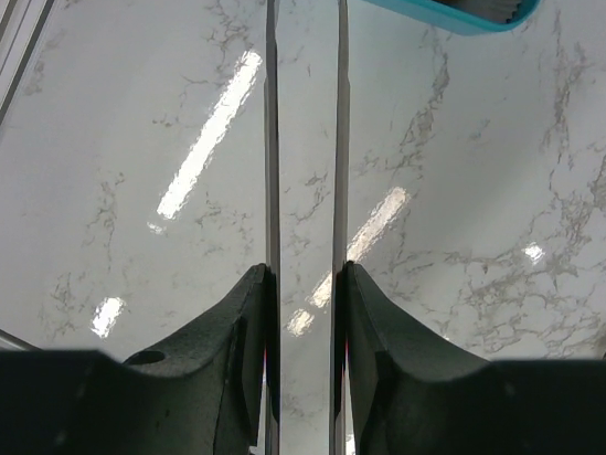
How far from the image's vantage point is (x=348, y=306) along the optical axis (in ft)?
0.423

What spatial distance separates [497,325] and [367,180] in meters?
0.185

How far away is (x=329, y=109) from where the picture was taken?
1.059 ft

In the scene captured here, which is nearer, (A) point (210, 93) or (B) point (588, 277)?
(A) point (210, 93)

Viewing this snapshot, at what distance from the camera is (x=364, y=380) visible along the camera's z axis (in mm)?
92

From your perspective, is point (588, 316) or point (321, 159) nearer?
point (321, 159)

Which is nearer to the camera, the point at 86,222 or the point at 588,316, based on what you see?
the point at 86,222

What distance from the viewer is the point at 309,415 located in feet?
1.419

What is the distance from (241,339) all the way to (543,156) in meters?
0.328

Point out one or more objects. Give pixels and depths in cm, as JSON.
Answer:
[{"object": "teal box", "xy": [448, 21], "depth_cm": 26.6}]

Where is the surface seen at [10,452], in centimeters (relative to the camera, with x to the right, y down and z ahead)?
(-2.1, 1.6, 3.1)

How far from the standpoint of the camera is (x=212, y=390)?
0.202ft

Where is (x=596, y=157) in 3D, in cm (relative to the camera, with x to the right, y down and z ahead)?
(23.2, -5.5, 33.3)

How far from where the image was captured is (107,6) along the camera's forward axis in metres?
0.299

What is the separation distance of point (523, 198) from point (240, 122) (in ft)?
0.769

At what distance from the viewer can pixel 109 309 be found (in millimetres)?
390

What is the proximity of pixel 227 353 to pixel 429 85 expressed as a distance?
0.291 metres

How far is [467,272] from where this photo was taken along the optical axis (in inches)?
14.62
